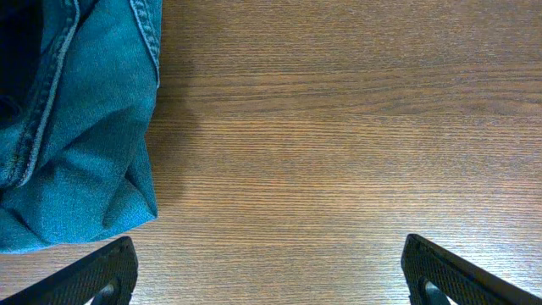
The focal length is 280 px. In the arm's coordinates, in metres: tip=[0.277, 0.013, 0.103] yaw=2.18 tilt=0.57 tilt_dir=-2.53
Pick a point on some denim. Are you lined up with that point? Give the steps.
Denim: pixel (78, 198)
Spot straight below the gripper: (269, 214)
Error right in the picture ≈ -0.107 m
Error up in the picture ≈ 0.014 m
Picture right, in the arm's axes = (cos(yaw), sin(yaw)) = (cos(2.18), sin(2.18)) = (-0.572, 0.820)
Picture up, in the arm's axes = (-sin(yaw), cos(yaw)) = (-0.820, -0.572)
Move = error right × picture right + error up × picture up = -0.107 × (-0.572, 0.820) + 0.014 × (-0.820, -0.572) = (0.050, -0.096) m
New position = tip + move = (0.277, 0.013) + (0.050, -0.096) = (0.327, -0.083) m
Length of the move = √(0.050² + (-0.096)²) = 0.108 m
Lined up (within 0.02 m)? 0.108 ≥ 0.02, so no
